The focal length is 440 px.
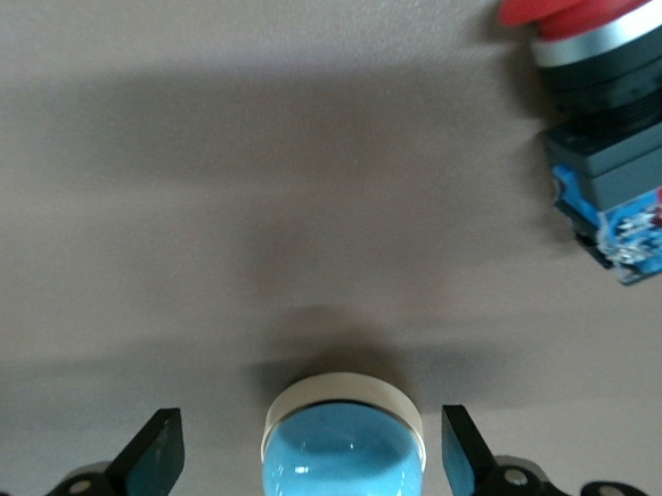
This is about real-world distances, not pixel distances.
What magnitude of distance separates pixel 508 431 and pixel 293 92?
0.15 metres

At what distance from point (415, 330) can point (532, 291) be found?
0.04 m

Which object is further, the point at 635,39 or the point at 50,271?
the point at 50,271

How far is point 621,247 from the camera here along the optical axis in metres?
0.10

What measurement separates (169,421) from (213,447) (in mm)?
53

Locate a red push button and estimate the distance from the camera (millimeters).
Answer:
(621,127), 98 millimeters

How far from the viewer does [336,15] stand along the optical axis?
11.6cm

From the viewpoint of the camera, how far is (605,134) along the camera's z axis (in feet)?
0.33

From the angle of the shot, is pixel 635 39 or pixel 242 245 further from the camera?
pixel 242 245

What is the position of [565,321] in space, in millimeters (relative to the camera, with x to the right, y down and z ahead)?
(81, 25, 149)

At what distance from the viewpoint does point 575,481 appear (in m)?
0.18

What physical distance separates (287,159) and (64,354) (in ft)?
0.38

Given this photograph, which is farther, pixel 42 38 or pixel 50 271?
pixel 50 271

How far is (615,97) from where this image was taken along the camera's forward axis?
0.313 feet

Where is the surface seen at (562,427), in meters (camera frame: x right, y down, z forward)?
(0.090, 0.070, 0.168)

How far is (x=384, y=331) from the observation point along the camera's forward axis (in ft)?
0.51

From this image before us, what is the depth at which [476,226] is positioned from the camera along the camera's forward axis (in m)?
0.14

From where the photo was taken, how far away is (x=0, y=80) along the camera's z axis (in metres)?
0.13
